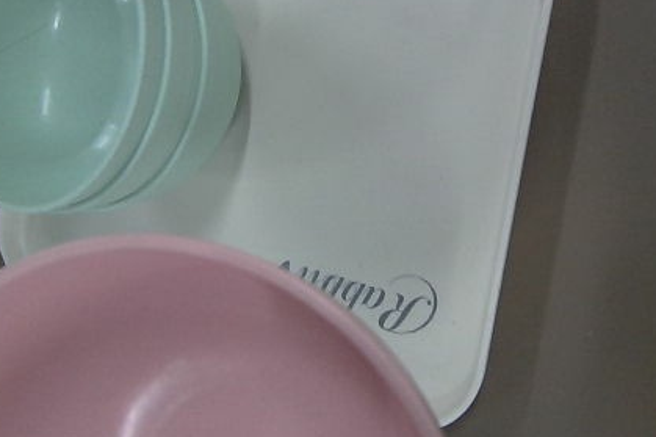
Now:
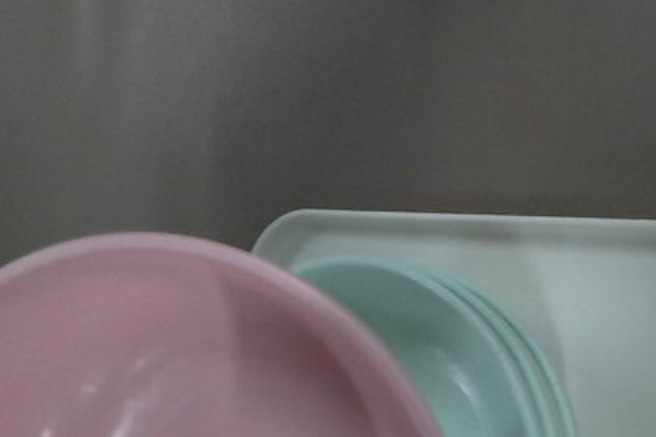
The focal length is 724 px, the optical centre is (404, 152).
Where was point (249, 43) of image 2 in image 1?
out of view
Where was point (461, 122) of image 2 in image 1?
out of view
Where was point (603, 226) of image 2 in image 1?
out of view
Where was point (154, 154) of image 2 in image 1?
out of view
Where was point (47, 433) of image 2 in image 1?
out of view
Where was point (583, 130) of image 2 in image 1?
out of view
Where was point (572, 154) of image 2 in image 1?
out of view
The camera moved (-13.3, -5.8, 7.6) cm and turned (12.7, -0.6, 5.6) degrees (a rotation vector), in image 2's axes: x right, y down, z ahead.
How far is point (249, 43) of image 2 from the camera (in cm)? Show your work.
Match in image 1: out of view, so can't triangulate
Depth: about 40.7 cm
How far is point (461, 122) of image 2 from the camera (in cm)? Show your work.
Match in image 1: out of view, so can't triangulate
Depth: about 33.7 cm
